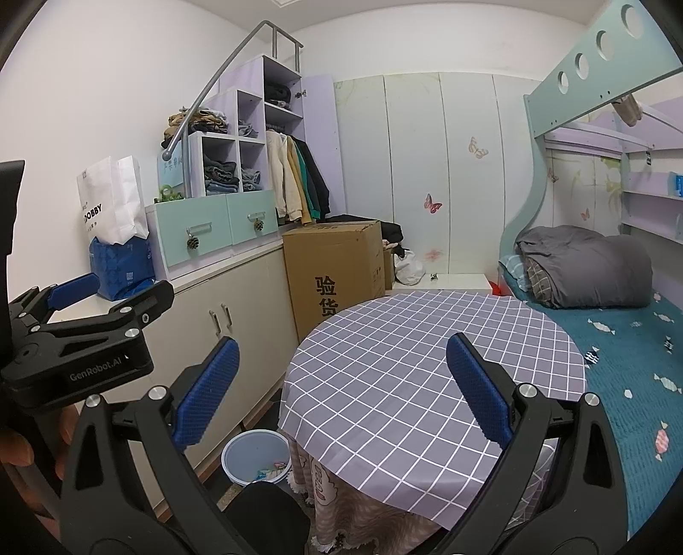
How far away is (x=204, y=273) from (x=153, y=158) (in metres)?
0.718

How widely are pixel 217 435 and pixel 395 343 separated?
36.60 inches

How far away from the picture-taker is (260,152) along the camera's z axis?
4.505ft

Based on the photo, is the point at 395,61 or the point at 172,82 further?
the point at 395,61

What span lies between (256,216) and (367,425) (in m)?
1.183

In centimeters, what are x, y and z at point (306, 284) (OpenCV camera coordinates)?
(-18.7, 11.0, 134.7)

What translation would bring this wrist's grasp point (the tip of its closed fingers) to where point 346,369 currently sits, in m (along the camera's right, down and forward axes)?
(0.006, 0.147, 0.296)

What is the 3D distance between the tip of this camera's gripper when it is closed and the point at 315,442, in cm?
24.8

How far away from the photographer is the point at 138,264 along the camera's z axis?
74.3 cm

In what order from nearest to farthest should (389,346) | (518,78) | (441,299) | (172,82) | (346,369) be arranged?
(346,369)
(389,346)
(441,299)
(172,82)
(518,78)

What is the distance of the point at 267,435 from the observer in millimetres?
748

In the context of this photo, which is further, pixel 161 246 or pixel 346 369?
pixel 161 246

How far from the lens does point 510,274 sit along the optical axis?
4.753 feet

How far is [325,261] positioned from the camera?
1.269 meters

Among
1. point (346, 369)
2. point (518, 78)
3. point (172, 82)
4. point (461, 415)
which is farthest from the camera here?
point (518, 78)

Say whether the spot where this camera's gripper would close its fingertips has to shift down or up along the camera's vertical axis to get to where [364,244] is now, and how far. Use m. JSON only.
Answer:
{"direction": "up", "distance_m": 0.117}

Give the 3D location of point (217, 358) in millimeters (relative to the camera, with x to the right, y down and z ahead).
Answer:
(-48, 37, 88)

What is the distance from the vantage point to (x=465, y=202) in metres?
1.613

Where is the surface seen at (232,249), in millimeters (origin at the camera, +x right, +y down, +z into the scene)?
(-511, -59, 1147)

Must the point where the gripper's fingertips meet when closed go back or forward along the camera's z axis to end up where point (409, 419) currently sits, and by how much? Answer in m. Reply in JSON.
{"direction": "forward", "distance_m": 0.167}

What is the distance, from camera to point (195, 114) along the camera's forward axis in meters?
0.910

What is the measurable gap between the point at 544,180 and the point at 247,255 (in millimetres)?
1891

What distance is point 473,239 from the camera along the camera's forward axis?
1.660m

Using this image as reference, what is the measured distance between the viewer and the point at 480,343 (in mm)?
438

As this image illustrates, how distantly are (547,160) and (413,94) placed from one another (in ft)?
3.433

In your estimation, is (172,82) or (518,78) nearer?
(172,82)

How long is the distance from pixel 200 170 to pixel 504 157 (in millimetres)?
1788
